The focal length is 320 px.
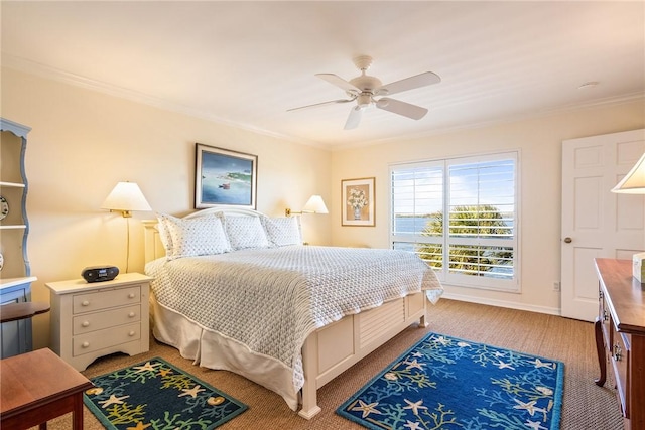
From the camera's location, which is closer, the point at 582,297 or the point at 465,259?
the point at 582,297

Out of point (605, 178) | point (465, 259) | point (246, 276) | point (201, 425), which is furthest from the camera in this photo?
point (465, 259)

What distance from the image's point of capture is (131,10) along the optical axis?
1935mm

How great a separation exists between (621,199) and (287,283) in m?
3.67

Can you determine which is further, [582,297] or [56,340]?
[582,297]

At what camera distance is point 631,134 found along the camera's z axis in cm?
327

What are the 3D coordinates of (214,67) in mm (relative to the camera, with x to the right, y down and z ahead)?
(-927, -1259, 2705)

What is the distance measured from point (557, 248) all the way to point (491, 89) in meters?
2.10

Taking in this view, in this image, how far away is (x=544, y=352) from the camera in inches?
109

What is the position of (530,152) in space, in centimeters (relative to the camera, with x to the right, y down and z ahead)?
(259, -78, 394)

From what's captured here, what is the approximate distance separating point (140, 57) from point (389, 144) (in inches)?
144

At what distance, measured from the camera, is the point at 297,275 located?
6.63ft

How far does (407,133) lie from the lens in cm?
484

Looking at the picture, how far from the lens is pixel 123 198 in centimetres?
287

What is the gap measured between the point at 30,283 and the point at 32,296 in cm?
39

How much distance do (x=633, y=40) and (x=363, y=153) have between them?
3541 millimetres

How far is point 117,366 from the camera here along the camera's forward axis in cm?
254

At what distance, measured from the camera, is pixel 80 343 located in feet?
8.04

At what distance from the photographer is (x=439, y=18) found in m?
2.00

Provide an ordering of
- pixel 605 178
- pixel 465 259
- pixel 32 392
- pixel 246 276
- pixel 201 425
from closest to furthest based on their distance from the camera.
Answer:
1. pixel 32 392
2. pixel 201 425
3. pixel 246 276
4. pixel 605 178
5. pixel 465 259

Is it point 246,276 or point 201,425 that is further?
point 246,276

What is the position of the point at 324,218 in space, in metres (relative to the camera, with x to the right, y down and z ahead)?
(0.03, 0.05, 5.73)

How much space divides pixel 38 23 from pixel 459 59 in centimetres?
300
